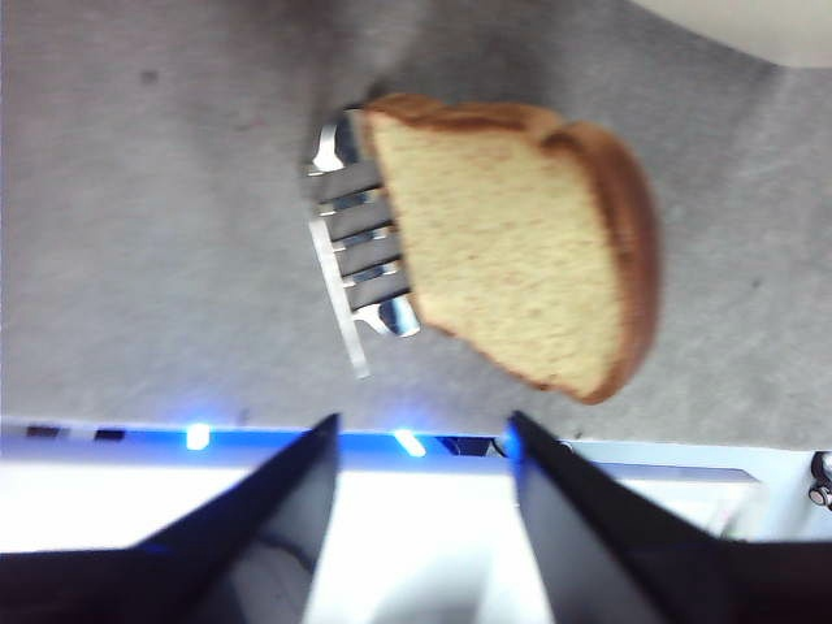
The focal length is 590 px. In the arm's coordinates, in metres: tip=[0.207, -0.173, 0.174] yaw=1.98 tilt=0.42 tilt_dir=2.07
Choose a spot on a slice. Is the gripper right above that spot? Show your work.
Slice: pixel (524, 211)
Where the gripper would land: (279, 267)
Gap right in the picture ≈ 0.066 m
Gap up in the picture ≈ 0.037 m
Picture right, in the arm's axes = (cos(yaw), sin(yaw)) = (cos(1.98), sin(1.98)) = (-0.398, 0.917)
Picture up, in the arm's axes = (-sin(yaw), cos(yaw)) = (-0.917, -0.398)
Move = gap right × picture right + gap up × picture up = 0.066 × (-0.398, 0.917) + 0.037 × (-0.917, -0.398) = (-0.060, 0.046) m
Target = tip + move = (0.207, -0.173) + (-0.060, 0.046) = (0.147, -0.127) m
Length of the move = √((-0.060)² + 0.046²) = 0.076 m
Lined up (within 0.02 m)? 0.076 ≥ 0.02, so no
